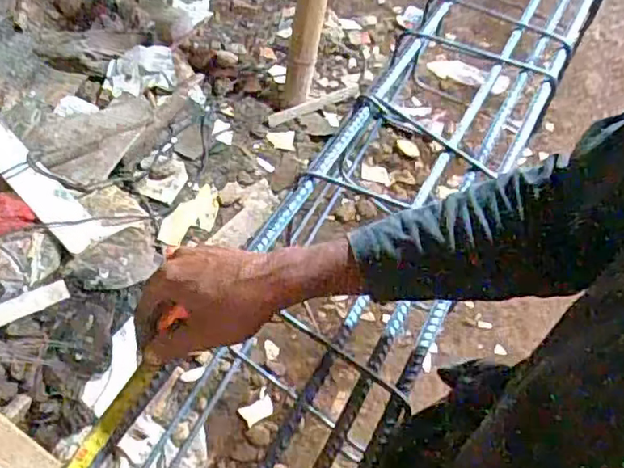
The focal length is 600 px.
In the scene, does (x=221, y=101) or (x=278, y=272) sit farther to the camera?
(x=221, y=101)

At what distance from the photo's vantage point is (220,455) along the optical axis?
1.288m

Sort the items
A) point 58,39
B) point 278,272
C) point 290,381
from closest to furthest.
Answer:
1. point 278,272
2. point 290,381
3. point 58,39

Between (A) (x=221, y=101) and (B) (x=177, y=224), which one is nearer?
(B) (x=177, y=224)

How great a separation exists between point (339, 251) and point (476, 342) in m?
0.179

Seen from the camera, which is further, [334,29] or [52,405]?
[334,29]

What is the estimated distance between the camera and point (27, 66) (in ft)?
5.714

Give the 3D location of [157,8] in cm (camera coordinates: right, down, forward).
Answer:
(-54.2, -78.9, 197.7)

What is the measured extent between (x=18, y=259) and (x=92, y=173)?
327 millimetres

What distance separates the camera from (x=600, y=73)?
6.543 feet

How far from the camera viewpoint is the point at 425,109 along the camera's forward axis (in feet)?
5.844

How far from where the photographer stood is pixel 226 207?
5.244ft

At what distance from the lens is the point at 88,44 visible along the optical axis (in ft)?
5.800

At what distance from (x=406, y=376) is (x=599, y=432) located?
15.8 cm

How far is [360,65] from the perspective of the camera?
190.1 cm

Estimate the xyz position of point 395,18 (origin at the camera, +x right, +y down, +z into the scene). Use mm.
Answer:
(281, -753, 2094)

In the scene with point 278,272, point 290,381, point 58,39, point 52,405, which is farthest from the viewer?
point 58,39

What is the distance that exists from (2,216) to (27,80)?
1.893 feet

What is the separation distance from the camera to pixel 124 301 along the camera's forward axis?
1317 millimetres

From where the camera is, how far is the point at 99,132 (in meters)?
1.604

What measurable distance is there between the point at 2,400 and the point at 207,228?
25.26 inches

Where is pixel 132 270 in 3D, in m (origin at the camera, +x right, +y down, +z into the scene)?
(-0.424, 0.086, 1.366)

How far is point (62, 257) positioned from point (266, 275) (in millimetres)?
1046
